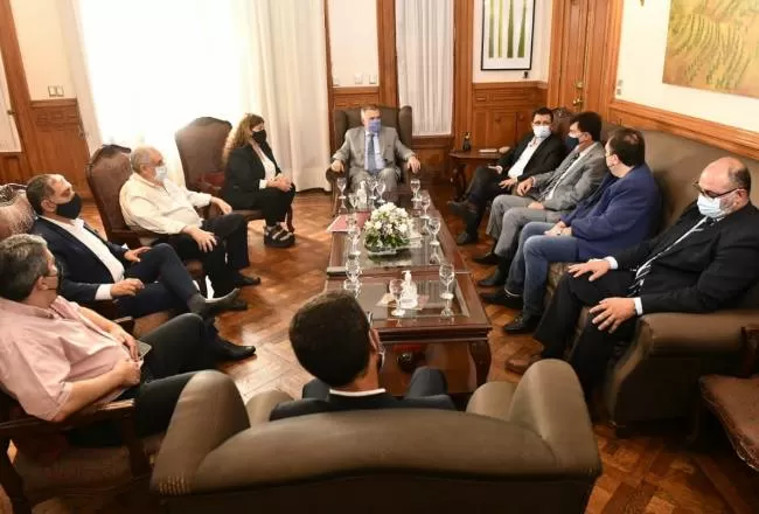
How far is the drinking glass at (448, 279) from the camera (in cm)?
248.8
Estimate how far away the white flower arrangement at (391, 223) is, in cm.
296.9
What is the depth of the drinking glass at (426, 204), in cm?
359.0
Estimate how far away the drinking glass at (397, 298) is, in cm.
247.7
